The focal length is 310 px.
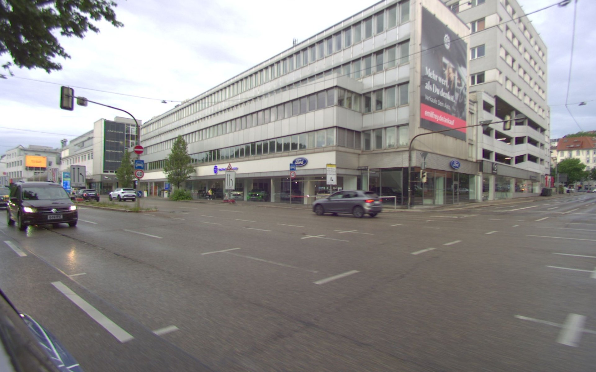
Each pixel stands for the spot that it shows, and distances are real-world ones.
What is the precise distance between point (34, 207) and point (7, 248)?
4656mm

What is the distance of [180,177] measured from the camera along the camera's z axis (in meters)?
45.7

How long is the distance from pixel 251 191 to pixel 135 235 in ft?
114

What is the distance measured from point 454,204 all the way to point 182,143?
1479 inches

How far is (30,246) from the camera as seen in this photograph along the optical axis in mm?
8030

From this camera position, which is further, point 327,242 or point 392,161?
point 392,161

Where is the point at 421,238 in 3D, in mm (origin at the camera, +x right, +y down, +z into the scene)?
(3851, 1553, 9298)

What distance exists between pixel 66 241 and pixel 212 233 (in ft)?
13.3

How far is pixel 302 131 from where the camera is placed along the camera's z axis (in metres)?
30.4

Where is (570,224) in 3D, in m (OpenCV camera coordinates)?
(11.51, 1.61, 12.87)

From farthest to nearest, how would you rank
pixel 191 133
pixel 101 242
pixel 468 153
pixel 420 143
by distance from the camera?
pixel 191 133, pixel 468 153, pixel 420 143, pixel 101 242

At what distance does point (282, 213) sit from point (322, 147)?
1106 centimetres

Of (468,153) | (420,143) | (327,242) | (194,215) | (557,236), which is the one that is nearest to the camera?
(557,236)

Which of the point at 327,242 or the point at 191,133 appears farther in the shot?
the point at 191,133

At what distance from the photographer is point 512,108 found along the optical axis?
43.4 m

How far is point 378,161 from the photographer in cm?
2765

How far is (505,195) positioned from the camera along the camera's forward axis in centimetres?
4362

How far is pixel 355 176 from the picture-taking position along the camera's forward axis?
29586 mm

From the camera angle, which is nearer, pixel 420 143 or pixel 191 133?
pixel 420 143

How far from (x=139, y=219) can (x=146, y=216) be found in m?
1.84

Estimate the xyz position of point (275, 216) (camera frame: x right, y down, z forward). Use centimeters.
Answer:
(-97, 169, 1698)

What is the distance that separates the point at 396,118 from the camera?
2696 centimetres

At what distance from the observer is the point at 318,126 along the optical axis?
2873cm
